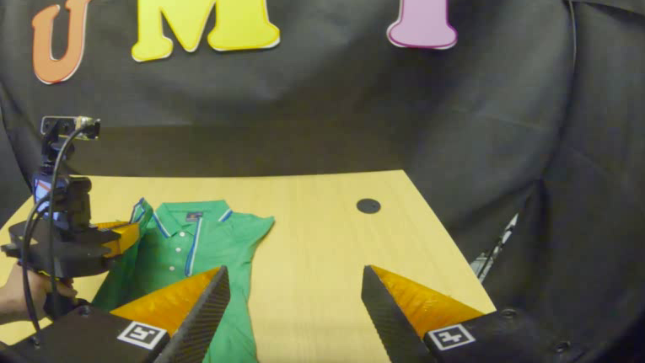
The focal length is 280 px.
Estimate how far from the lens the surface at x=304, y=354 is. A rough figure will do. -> around 282 mm
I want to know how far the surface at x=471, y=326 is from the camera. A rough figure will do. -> around 74 mm
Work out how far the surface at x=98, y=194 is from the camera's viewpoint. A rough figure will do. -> around 548 mm
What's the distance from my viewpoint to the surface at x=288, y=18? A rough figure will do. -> around 427 mm
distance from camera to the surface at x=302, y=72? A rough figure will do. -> around 493 mm
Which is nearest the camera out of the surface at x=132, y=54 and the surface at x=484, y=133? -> the surface at x=132, y=54
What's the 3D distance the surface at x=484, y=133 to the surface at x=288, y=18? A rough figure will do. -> around 514 mm
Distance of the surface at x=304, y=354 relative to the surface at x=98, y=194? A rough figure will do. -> around 657 mm
